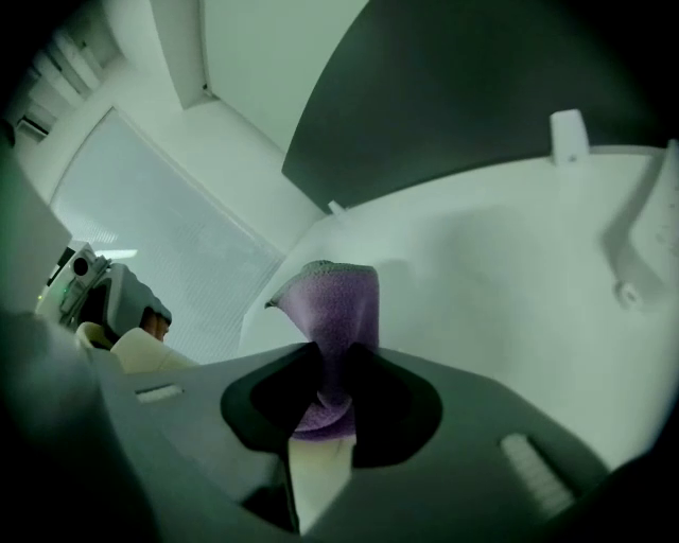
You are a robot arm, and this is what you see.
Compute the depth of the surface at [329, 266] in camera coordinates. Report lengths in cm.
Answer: Depth: 10.9cm.
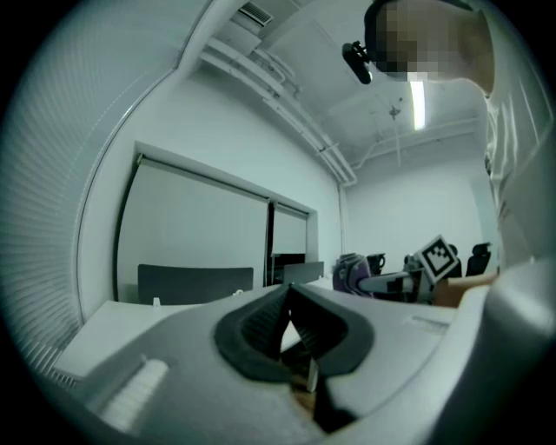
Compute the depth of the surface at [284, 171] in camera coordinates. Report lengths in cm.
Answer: Depth: 160.4cm.
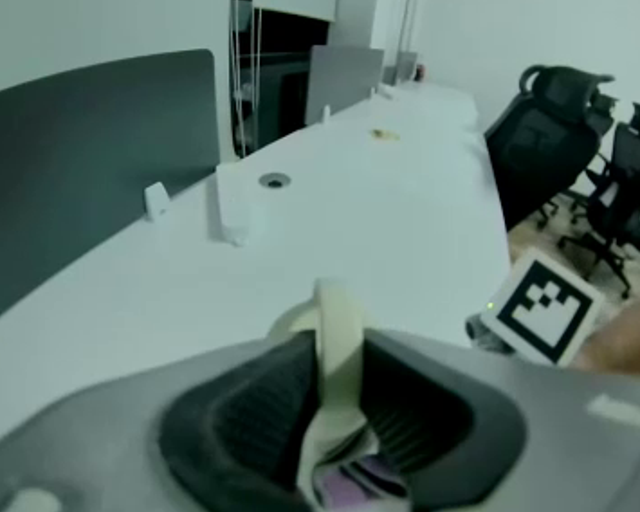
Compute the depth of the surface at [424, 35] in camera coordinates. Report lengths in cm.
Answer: Depth: 189.0cm.
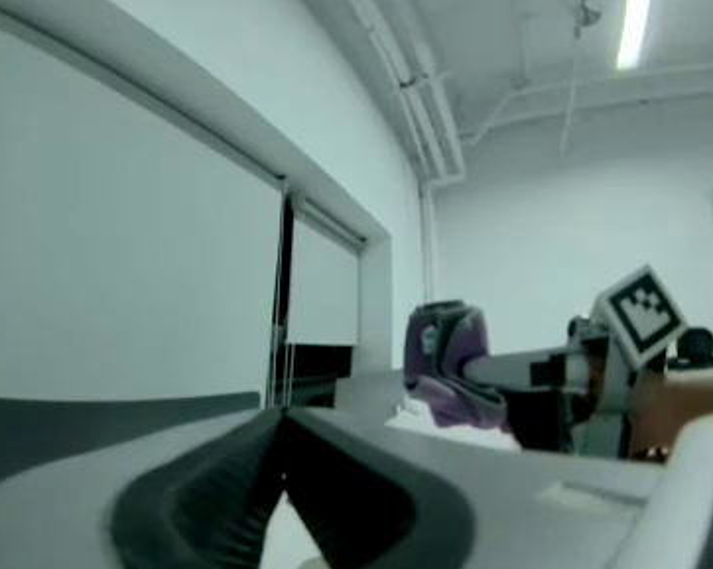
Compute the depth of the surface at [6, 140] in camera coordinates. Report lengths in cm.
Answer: Depth: 27.3cm.
